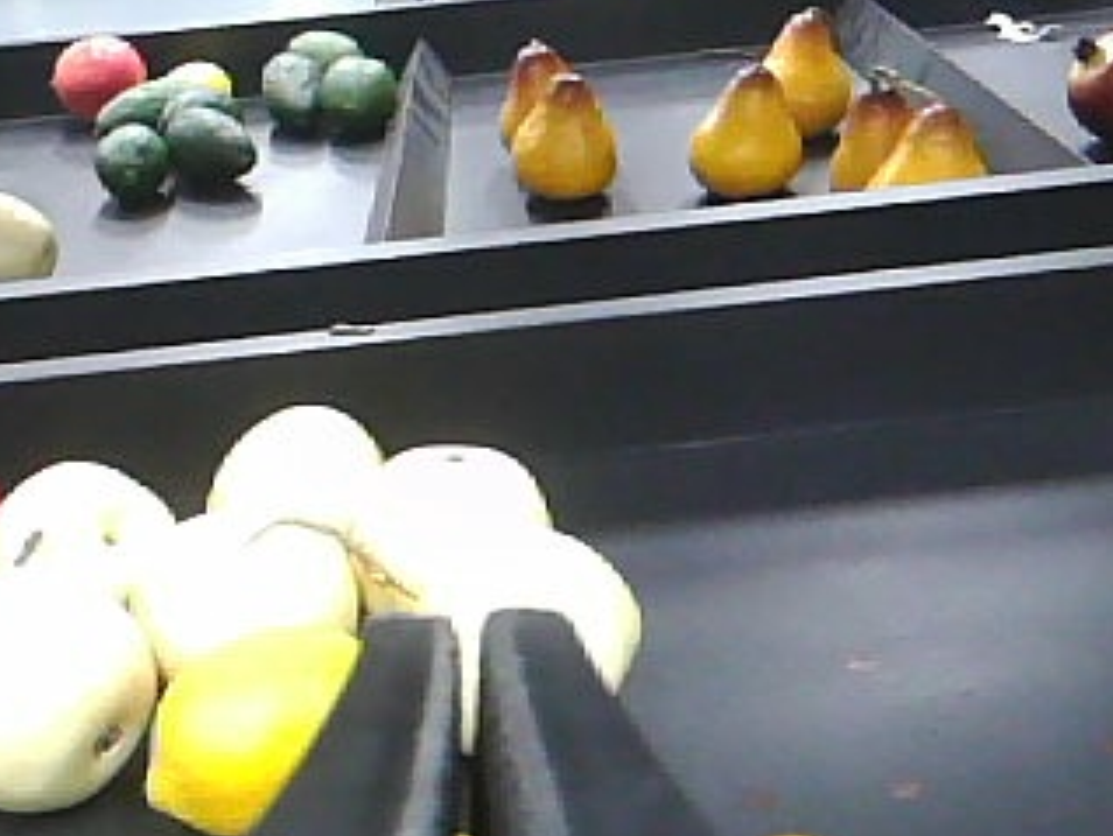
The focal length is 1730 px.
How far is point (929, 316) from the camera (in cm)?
82.3
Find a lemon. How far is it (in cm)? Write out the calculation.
Location: (239, 718)
Edges: (187, 823), (284, 629)
Size in the image = sqrt((284 - 187)^2 + (823 - 629)^2) = 217 px
Actual size ≈ 6.9 cm
Depth = focal length * actual size / size in the image = 1730 * 6.9 / 217 = 55.0 cm
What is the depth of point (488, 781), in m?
0.104
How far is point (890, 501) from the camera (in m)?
0.763
